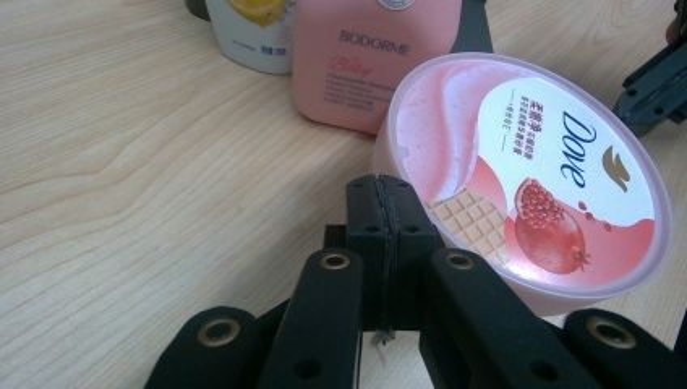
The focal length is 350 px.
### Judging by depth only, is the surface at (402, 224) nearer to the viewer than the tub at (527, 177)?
Yes.

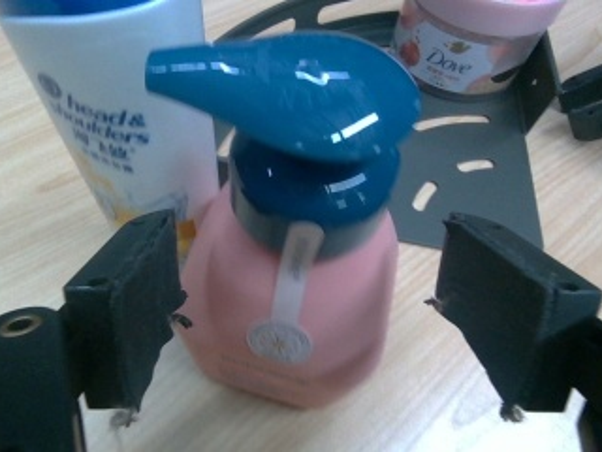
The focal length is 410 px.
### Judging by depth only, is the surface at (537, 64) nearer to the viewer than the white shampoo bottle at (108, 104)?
No.

